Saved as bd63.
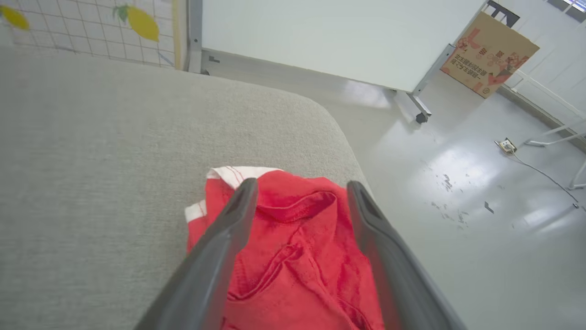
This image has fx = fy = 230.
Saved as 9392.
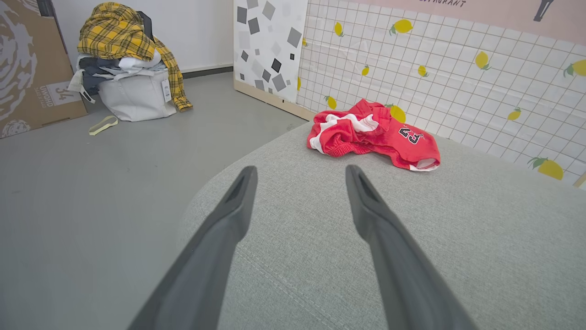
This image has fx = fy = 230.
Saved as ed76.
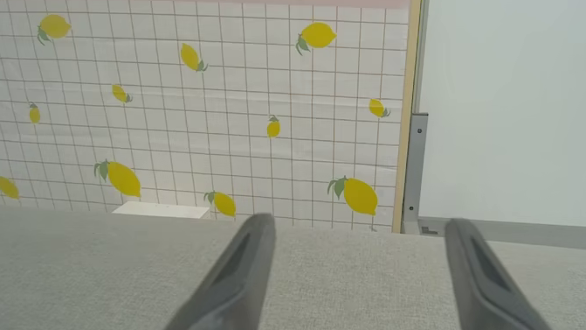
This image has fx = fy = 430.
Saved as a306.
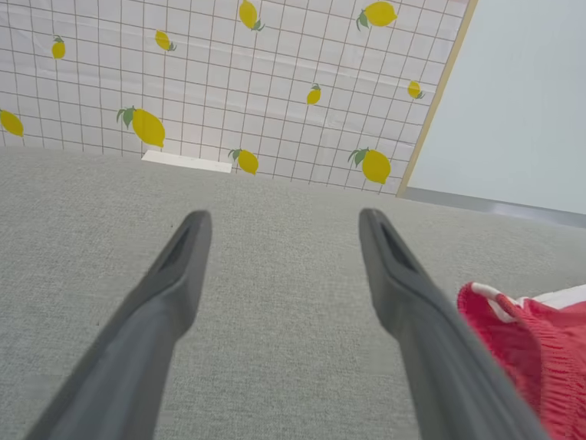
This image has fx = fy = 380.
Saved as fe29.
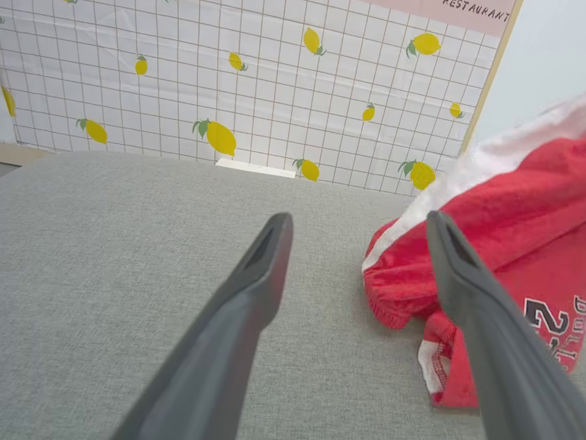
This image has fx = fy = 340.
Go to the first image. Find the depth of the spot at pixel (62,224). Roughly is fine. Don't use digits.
sixteen centimetres

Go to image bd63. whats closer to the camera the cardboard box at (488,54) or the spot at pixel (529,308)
the spot at pixel (529,308)

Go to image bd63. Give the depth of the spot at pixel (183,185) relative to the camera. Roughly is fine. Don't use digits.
twenty-two centimetres

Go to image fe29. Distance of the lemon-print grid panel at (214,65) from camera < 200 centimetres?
yes

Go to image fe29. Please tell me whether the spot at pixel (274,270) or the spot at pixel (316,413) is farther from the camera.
the spot at pixel (316,413)

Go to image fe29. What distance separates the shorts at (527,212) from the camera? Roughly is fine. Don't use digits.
twenty centimetres

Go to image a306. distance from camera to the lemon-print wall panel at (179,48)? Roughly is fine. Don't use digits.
seventy-nine centimetres

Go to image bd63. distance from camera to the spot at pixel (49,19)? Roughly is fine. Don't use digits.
fifty-nine centimetres

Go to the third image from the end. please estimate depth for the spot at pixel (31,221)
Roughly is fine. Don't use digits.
fifty-four centimetres

